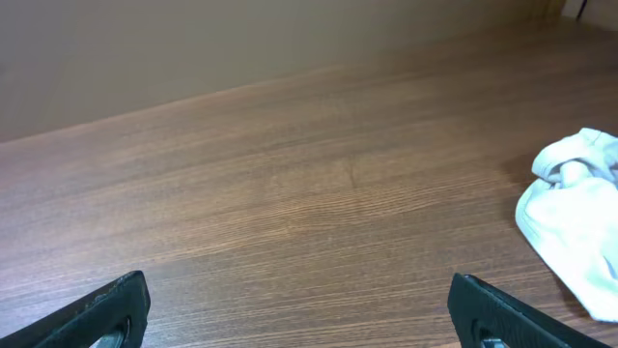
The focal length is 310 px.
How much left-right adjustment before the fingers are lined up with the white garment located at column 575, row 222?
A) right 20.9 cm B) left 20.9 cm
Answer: A
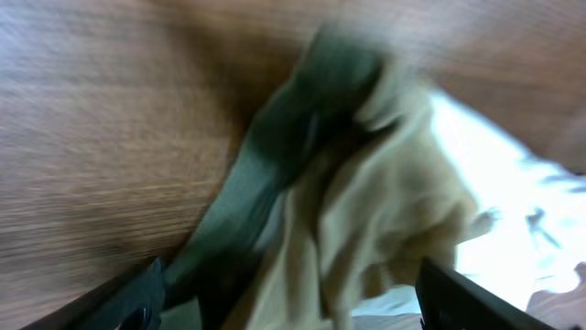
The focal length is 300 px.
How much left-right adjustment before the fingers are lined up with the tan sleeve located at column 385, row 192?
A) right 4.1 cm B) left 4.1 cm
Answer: A
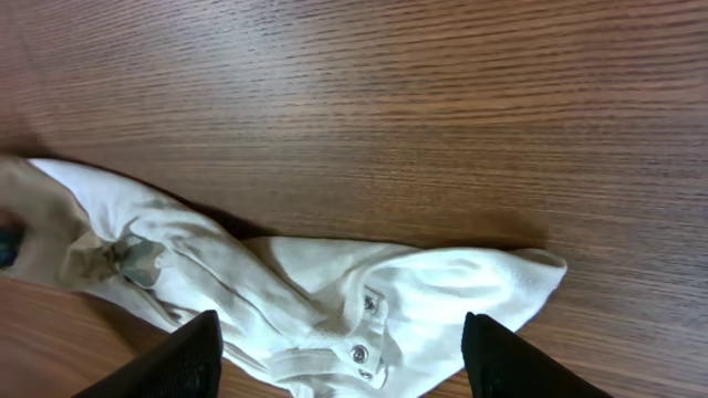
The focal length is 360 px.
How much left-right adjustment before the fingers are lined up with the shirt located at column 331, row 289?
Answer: Left 1.2 cm
